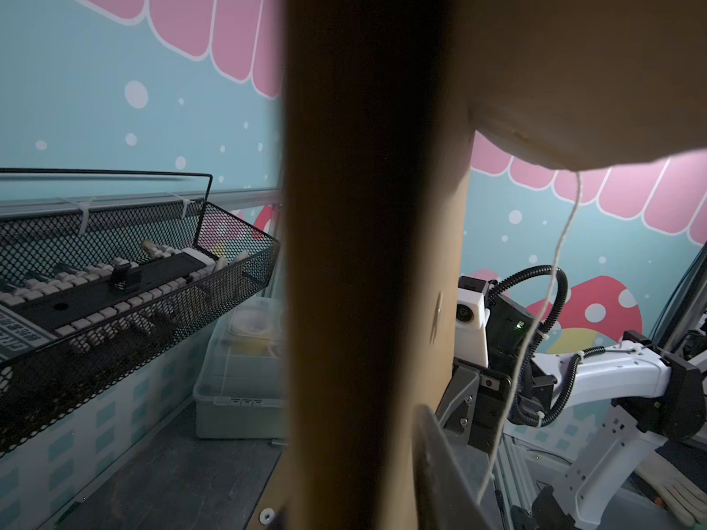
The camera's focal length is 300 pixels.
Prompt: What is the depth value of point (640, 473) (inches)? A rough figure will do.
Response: 30 in, roughly.

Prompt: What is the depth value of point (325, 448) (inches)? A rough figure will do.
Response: 3 in, roughly.

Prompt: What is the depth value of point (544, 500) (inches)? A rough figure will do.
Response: 21 in, roughly.

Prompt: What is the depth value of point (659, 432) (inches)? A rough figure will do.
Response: 16 in, roughly.

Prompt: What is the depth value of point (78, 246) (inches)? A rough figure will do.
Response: 14 in, roughly.

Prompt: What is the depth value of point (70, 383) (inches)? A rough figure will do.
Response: 10 in, roughly.

